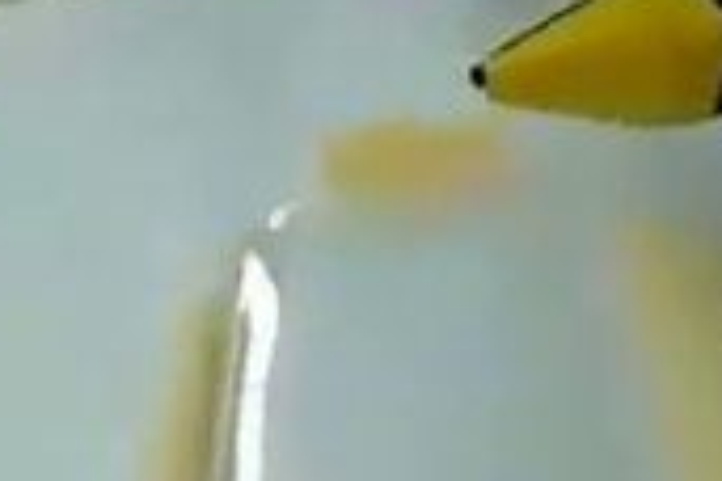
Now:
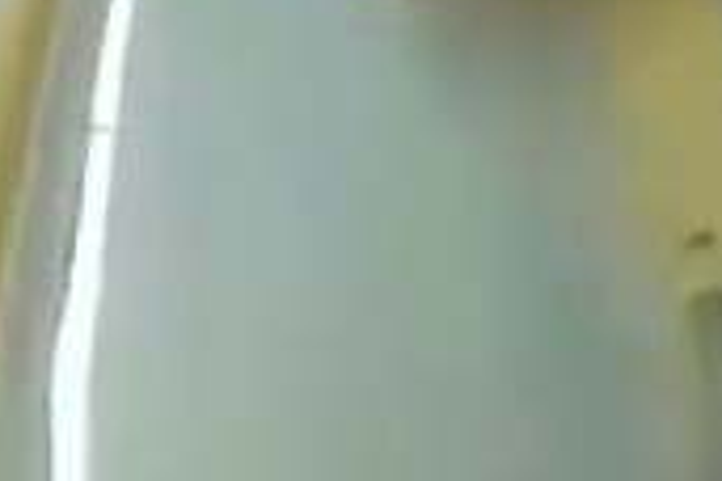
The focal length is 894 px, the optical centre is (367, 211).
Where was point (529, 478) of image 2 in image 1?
out of view
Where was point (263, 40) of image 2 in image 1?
[382, 374]
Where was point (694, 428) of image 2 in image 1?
out of view
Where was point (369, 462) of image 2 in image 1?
out of view
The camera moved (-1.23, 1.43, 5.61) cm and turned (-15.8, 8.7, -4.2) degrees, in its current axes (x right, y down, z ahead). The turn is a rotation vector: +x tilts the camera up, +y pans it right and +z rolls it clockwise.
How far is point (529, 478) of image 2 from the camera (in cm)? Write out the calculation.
Same point in image 1: out of view, so can't triangulate
Depth by eye: about 14.9 cm
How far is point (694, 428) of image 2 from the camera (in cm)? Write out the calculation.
Same point in image 1: out of view, so can't triangulate
Depth by eye: about 15.2 cm
